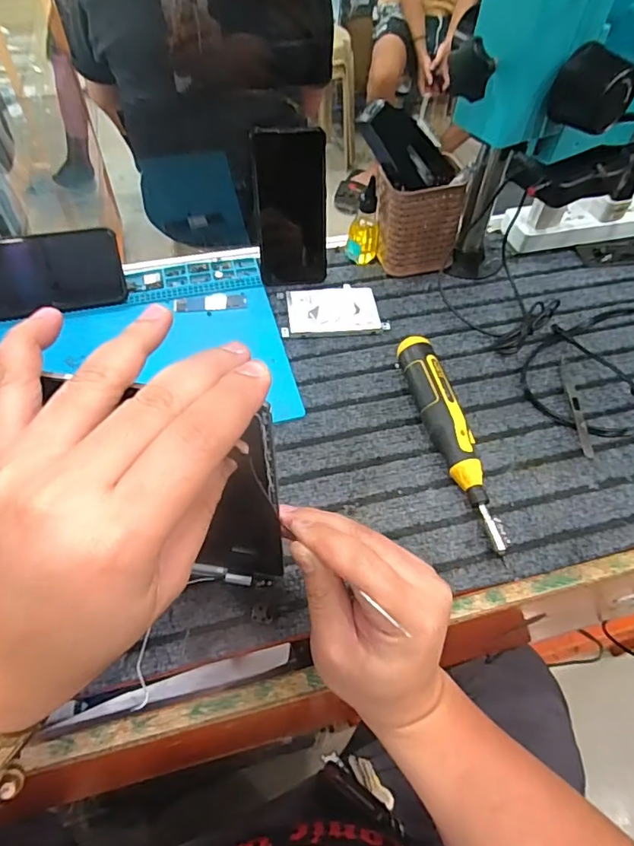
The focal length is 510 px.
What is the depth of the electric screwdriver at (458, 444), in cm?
45.6
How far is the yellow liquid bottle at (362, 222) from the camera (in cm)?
59.9
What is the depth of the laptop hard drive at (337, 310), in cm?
57.0
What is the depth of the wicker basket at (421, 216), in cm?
58.7
